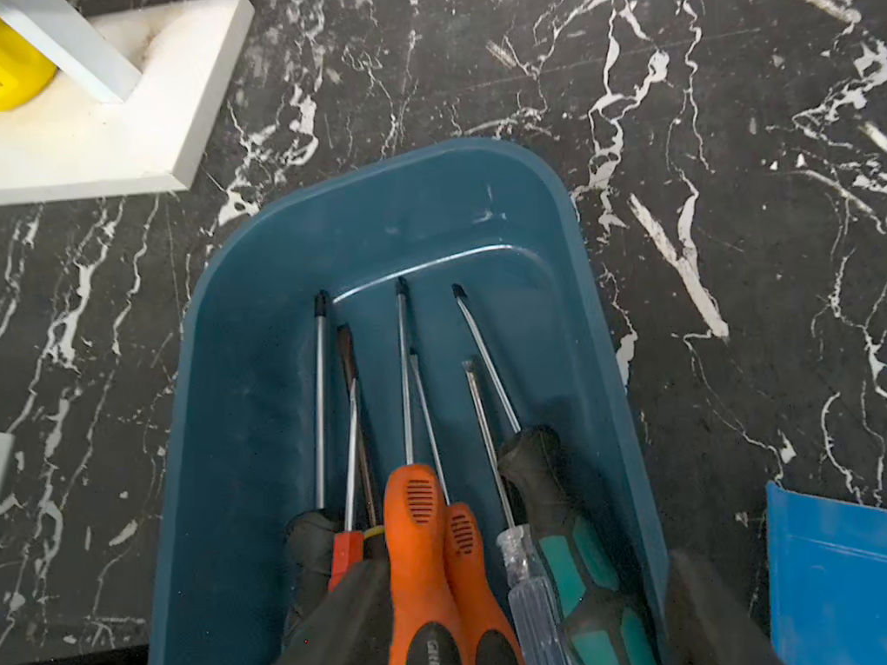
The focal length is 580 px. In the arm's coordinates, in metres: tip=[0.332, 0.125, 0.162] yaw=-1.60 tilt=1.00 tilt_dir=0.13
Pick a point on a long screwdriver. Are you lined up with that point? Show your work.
Long screwdriver: pixel (603, 613)
Going straight down, the gripper lands at: (614, 604)
Gap right in the image ≈ -0.004 m
Gap up in the image ≈ -0.002 m
Image right, in the arm's axes = (cos(yaw), sin(yaw)) = (cos(-1.60), sin(-1.60)) = (-0.029, -1.000)
Image up, in the arm's axes = (-sin(yaw), cos(yaw)) = (1.000, -0.029)
Move = gap right × image right + gap up × image up = -0.004 × (-0.029, -1.000) + (-0.002) × (1.000, -0.029) = (-0.002, 0.004) m
Target = tip + move = (0.332, 0.125) + (-0.002, 0.004) = (0.330, 0.129) m
Distance to move = √((-0.002)² + 0.004²) = 0.004 m
Lined up (within 0.02 m)? 0.004 < 0.02, so yes
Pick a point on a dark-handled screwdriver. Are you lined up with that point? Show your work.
Dark-handled screwdriver: pixel (487, 631)
Going straight down, the gripper lands at: (614, 604)
Gap right in the image ≈ -0.002 m
Gap up in the image ≈ -0.005 m
Image right, in the arm's axes = (cos(yaw), sin(yaw)) = (cos(-1.60), sin(-1.60)) = (-0.029, -1.000)
Image up, in the arm's axes = (-sin(yaw), cos(yaw)) = (1.000, -0.029)
Move = gap right × image right + gap up × image up = -0.002 × (-0.029, -1.000) + (-0.005) × (1.000, -0.029) = (-0.005, 0.002) m
Target = tip + move = (0.332, 0.125) + (-0.005, 0.002) = (0.327, 0.127) m
Distance to move = √((-0.005)² + 0.002²) = 0.005 m
Lined up (within 0.02 m)? 0.005 < 0.02, so yes
